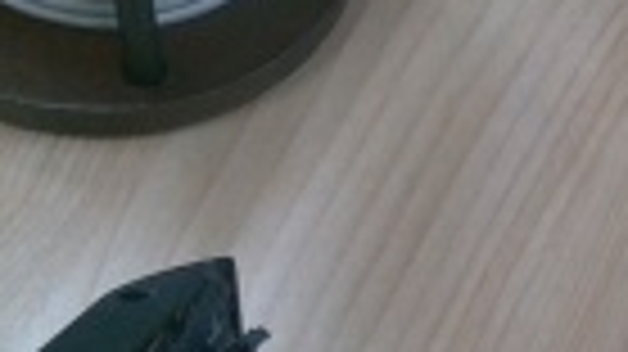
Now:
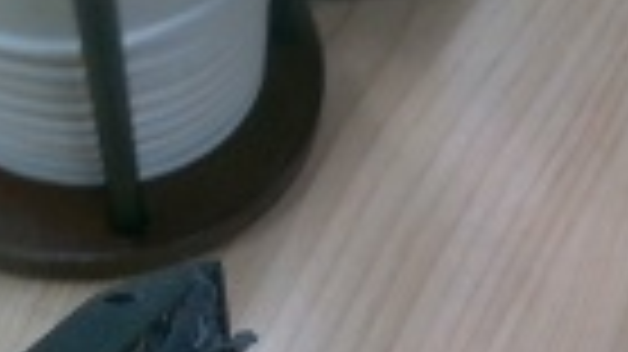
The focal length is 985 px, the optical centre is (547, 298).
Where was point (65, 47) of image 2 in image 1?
out of view
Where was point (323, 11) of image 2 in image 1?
out of view
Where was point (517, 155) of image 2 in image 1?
[573, 17]
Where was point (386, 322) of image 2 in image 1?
[425, 195]
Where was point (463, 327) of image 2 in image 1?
[508, 203]
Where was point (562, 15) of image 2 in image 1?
out of view
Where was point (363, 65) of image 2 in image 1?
out of view
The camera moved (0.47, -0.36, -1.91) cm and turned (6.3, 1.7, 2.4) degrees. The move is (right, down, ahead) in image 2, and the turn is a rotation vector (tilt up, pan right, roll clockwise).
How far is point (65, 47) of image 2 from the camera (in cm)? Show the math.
Same point in image 1: out of view, so can't triangulate
Depth ≈ 17.4 cm
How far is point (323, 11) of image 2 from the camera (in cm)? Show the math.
Same point in image 1: out of view, so can't triangulate
Depth ≈ 26.5 cm
